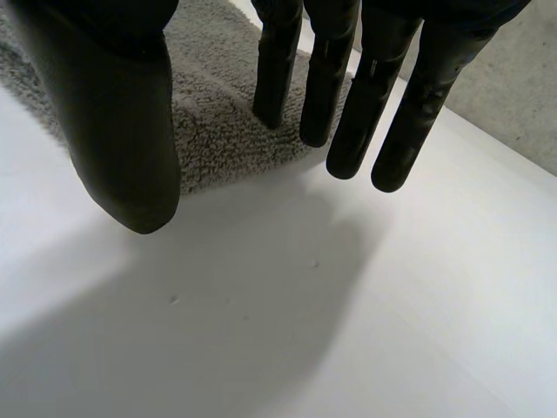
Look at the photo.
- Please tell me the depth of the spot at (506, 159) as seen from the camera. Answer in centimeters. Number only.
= 49.6
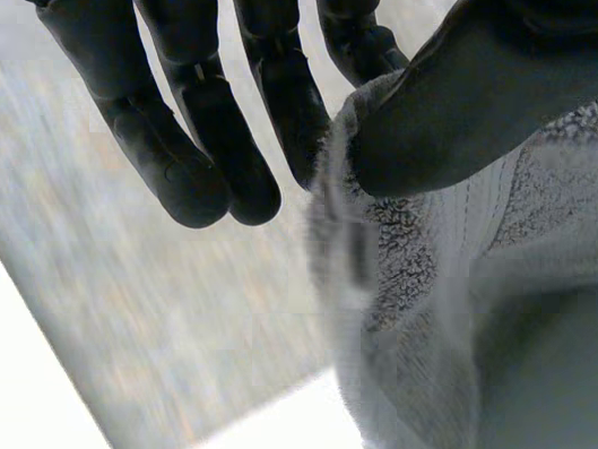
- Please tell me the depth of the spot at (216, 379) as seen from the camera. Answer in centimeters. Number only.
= 60.1
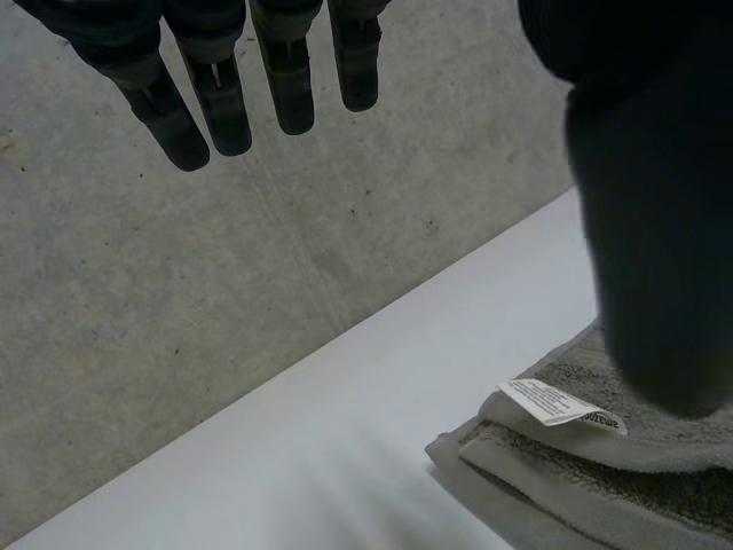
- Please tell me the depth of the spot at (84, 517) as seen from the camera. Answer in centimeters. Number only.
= 49.1
